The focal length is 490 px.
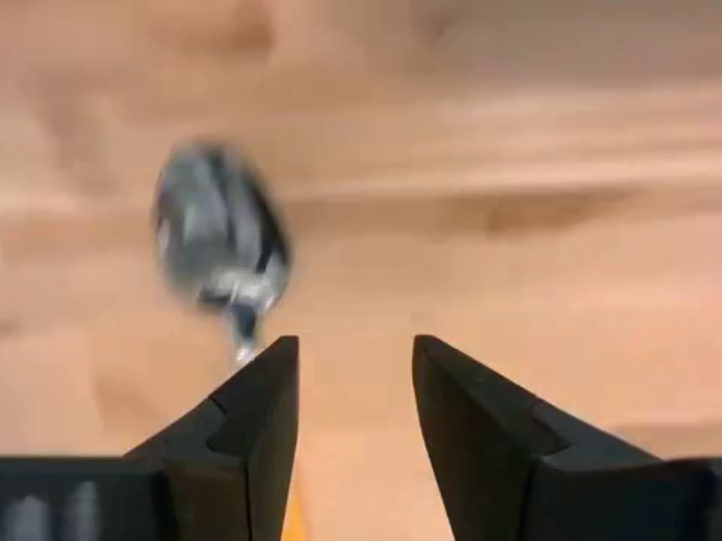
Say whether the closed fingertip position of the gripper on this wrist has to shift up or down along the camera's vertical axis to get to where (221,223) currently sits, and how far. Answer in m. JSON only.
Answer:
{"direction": "up", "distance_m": 0.035}

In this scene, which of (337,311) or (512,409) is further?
(337,311)

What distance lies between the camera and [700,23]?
155mm

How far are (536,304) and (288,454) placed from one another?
12.2 cm

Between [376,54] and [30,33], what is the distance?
0.332ft

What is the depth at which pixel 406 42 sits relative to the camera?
5.76 inches

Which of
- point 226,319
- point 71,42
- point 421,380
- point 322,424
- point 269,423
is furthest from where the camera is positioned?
point 322,424

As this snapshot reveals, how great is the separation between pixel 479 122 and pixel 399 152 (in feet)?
0.09

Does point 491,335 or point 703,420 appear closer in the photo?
point 491,335

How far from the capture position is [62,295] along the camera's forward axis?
15.8 cm

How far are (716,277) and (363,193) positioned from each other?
0.431 feet

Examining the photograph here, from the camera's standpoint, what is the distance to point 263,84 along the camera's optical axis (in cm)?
14.5

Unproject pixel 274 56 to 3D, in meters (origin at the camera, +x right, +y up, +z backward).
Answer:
(-0.026, 0.064, -0.143)

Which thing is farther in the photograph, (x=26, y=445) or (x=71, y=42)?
(x=26, y=445)

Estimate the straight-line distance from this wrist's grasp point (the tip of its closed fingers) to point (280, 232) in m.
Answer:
0.07

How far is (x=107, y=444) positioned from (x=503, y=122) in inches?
7.23

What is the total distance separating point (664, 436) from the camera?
20.6cm

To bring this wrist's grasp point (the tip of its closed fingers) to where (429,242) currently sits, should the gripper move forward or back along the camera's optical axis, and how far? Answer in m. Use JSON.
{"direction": "forward", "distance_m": 0.058}

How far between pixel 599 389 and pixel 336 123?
0.466ft

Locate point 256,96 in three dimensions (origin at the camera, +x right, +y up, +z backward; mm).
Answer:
(-32, 53, -146)

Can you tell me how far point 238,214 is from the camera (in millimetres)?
151

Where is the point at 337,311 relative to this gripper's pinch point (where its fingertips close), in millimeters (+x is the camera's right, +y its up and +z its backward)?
(-9, 6, -62)

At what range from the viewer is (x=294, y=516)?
0.650 ft

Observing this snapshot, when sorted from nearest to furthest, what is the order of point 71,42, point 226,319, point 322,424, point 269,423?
1. point 269,423
2. point 71,42
3. point 226,319
4. point 322,424

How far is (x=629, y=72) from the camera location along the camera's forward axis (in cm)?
15.7

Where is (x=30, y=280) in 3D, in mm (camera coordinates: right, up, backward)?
(-112, -3, -155)

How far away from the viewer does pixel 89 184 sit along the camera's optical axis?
0.485 feet
